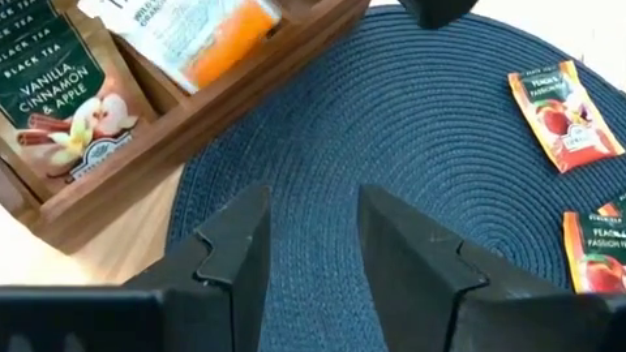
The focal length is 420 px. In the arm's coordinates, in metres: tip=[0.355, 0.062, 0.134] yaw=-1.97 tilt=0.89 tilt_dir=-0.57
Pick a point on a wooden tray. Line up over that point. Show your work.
Wooden tray: at (329, 11)
Spot straight below the gripper: (255, 288)
Error right in the picture ≈ 0.030 m
Error up in the picture ≈ 0.144 m
Picture right, in the arm's axes = (cos(yaw), sin(yaw)) = (cos(-1.97), sin(-1.97)) = (-0.389, -0.921)
Picture up, in the arm's axes = (-sin(yaw), cos(yaw)) = (0.921, -0.389)
Move = error right × picture right + error up × picture up = 0.030 × (-0.389, -0.921) + 0.144 × (0.921, -0.389) = (0.121, -0.084) m
New position = tip + move = (0.355, 0.062) + (0.121, -0.084) = (0.476, -0.022) m
Length of the move = √(0.121² + (-0.084)²) = 0.147 m
Lined up already (within 0.02 m)? 0.147 ≥ 0.02, so no
